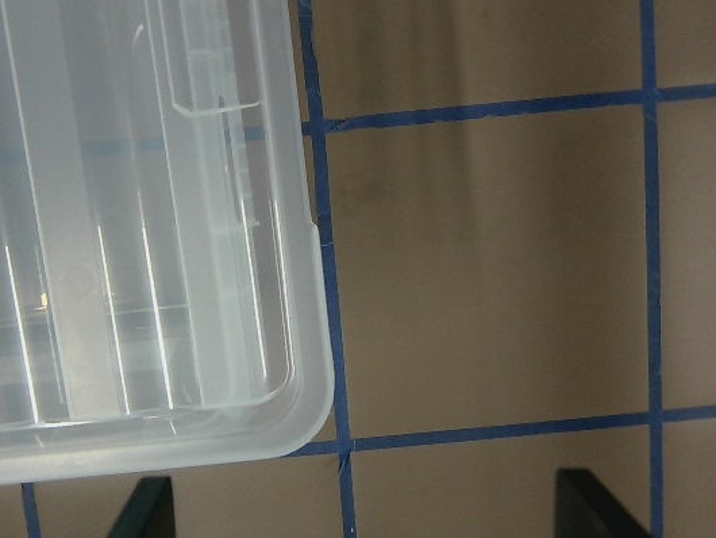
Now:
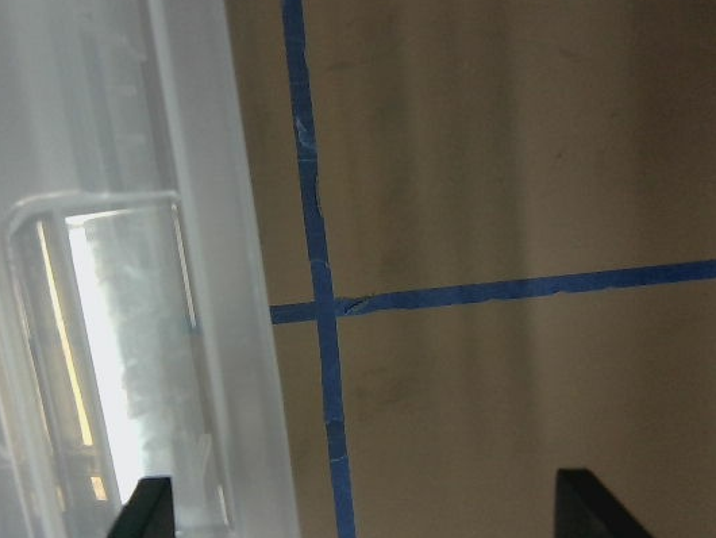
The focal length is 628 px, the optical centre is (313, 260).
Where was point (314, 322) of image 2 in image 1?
[309, 137]
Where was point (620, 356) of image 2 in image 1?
[534, 166]
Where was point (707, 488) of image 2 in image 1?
[605, 274]
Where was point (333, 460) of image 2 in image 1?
[322, 245]
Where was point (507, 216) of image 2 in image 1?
[448, 59]
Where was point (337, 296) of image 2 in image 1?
[325, 117]
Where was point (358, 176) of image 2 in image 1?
[341, 27]
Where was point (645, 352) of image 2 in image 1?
[552, 163]
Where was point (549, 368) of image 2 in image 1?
[481, 175]
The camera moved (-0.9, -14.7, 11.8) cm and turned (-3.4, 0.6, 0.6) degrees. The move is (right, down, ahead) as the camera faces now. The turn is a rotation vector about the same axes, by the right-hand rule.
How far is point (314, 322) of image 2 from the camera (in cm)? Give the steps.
Match in image 1: (309, 137)
Lens distortion: small
Without the rotation = (309, 137) rotated by (3.4, -0.6, -0.6) degrees = (301, 98)
Shift in y = 98 − 322 = -224 px
Pixels from centre = 98 − 260 = -162 px
Depth = (focal length × move down − pixels from centre × move ahead) / shift = (628 × (-14.7) − (-162) × 11.8) / (-224) = (-9231.6 − (-1911.6)) / (-224) = -7320 / (-224) = 32.7 cm
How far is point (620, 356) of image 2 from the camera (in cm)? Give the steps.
Match in image 1: (534, 166)
Lens distortion: small
Without the rotation = (534, 166) rotated by (3.4, -0.6, -0.6) degrees = (528, 126)
Shift in y = 126 − 356 = -230 px
Pixels from centre = 126 − 260 = -134 px
Depth = (focal length × move down − pixels from centre × move ahead) / shift = (628 × (-14.7) − (-134) × 11.8) / (-230) = (-9231.6 − (-1581.2)) / (-230) = -7650.4 / (-230) = 33.3 cm
